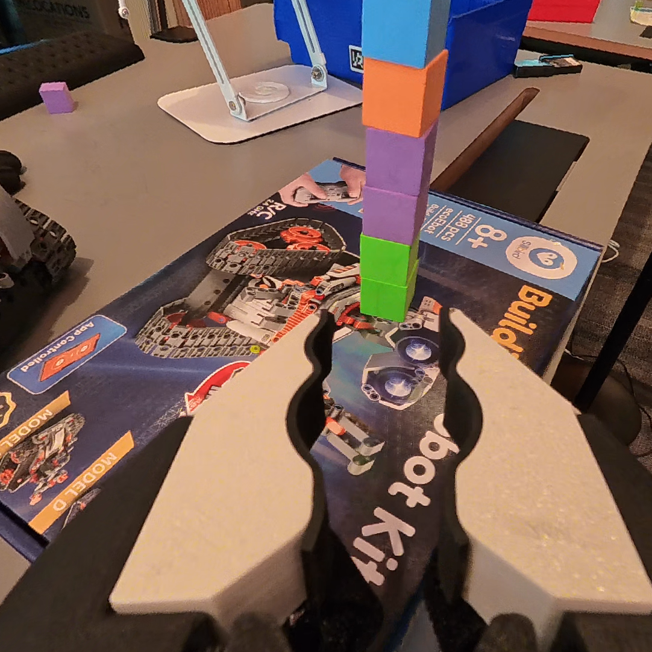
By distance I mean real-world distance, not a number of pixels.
Could you work out the distance between the point at (x=67, y=610) and the point at (x=560, y=146)? 24.3 inches
Verify: the point at (x=628, y=572) has smaller depth from the camera than the point at (x=336, y=61). yes
What's the depth to the point at (x=197, y=147)? 22.3 inches
Say how far the point at (x=153, y=323) is from the point at (x=628, y=572). 10.0 inches
Please tell me whether the point at (x=153, y=323) or the point at (x=67, y=610) is farther from the camera. the point at (x=153, y=323)
